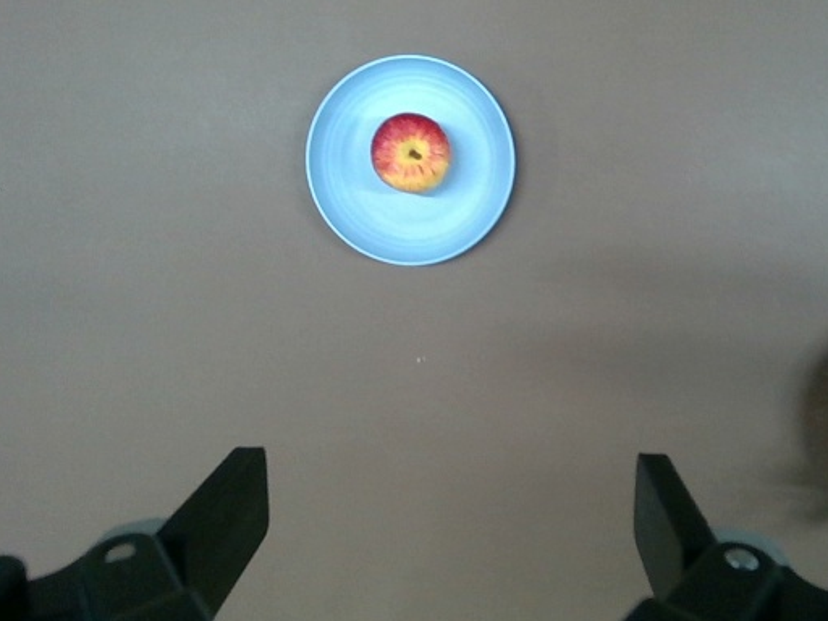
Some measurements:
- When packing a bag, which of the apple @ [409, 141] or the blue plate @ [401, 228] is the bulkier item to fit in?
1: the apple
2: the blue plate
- 2
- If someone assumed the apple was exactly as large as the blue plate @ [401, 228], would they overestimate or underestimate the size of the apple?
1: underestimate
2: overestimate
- 2
